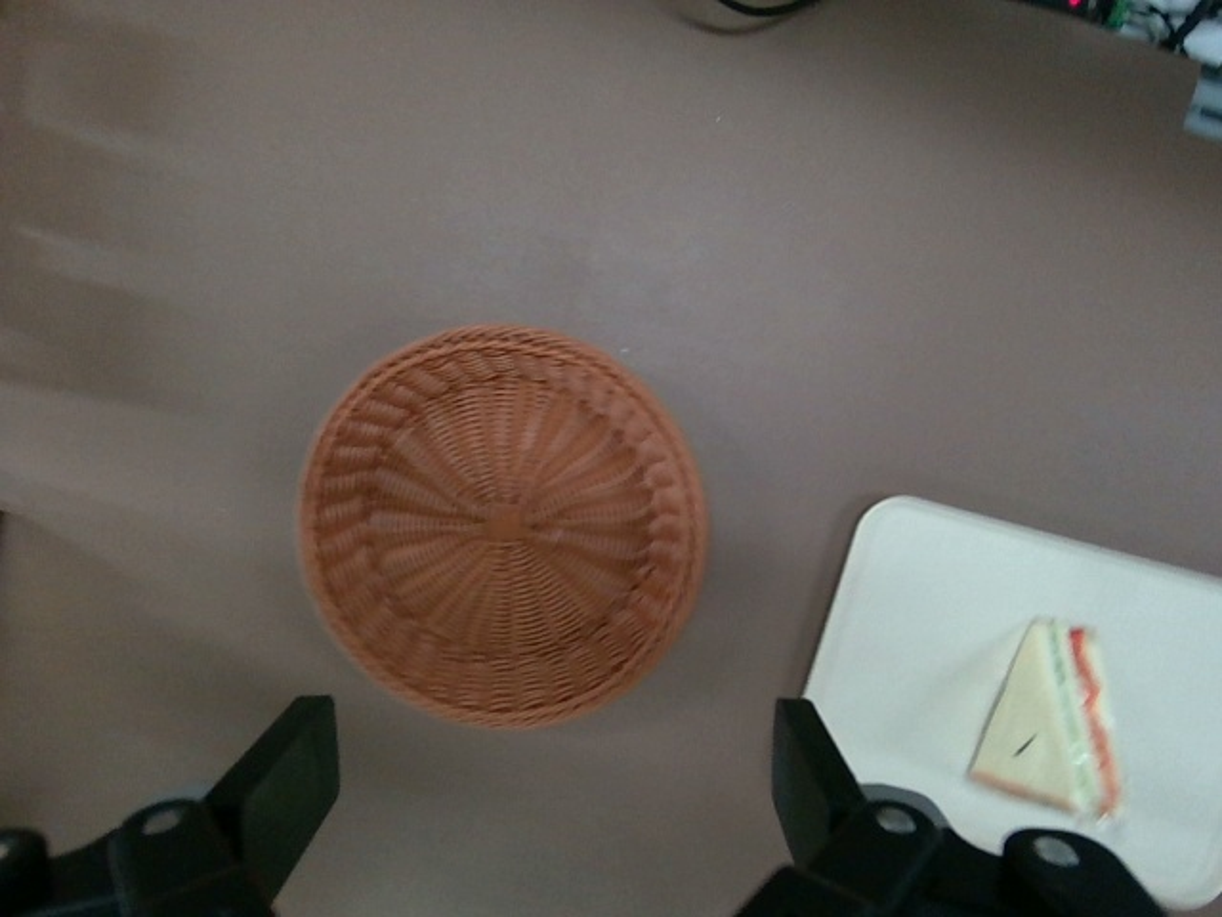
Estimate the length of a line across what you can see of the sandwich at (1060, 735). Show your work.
Physical size ≈ 13.4 cm
Edges: (1038, 801), (1094, 638)
Size in pixels = √((1094 − 1038)² + (801 − 638)²) = 172 px
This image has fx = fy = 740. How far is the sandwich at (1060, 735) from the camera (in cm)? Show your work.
Depth = focal length × physical size / size in pixels = 740 × 13.4 / 172 = 57.7 cm
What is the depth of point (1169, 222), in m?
0.54
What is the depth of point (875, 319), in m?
0.56
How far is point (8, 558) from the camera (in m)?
0.59
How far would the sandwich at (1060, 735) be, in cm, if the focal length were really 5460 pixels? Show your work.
Depth = focal length × physical size / size in pixels = 5460 × 13.4 / 172 = 425.4 cm
